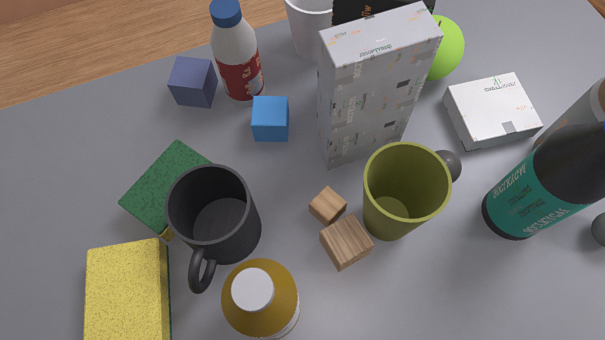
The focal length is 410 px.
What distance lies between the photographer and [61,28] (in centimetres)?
147.4

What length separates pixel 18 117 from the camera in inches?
20.41

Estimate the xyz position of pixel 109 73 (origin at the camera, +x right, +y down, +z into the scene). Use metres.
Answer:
(-0.652, -0.324, 1.388)

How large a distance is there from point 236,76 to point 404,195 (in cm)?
22.5

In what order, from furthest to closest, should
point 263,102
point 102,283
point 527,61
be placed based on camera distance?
point 527,61 > point 263,102 > point 102,283

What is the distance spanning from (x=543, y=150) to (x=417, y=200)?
0.414ft

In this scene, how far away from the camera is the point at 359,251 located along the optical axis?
40.0cm

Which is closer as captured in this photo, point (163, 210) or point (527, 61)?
point (163, 210)

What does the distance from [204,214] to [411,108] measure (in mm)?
248

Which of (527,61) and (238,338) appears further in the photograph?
(527,61)

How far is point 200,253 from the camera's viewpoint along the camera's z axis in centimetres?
36.4

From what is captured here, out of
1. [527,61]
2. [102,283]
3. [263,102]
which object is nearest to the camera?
[102,283]

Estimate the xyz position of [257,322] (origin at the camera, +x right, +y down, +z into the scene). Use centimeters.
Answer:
(-3.4, 11.5, 31.1)

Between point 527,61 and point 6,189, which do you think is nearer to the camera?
point 6,189

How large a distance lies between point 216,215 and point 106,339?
6.14 inches

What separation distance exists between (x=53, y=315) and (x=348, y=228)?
314mm

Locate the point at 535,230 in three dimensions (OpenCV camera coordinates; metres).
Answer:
(0.228, 0.059, 0.403)

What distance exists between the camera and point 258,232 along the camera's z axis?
431 millimetres

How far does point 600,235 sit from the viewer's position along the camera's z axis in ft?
1.369

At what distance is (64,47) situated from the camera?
1439mm

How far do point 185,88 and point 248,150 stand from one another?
0.104 metres

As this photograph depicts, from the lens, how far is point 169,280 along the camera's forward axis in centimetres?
42.9

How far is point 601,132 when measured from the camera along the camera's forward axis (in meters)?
0.293
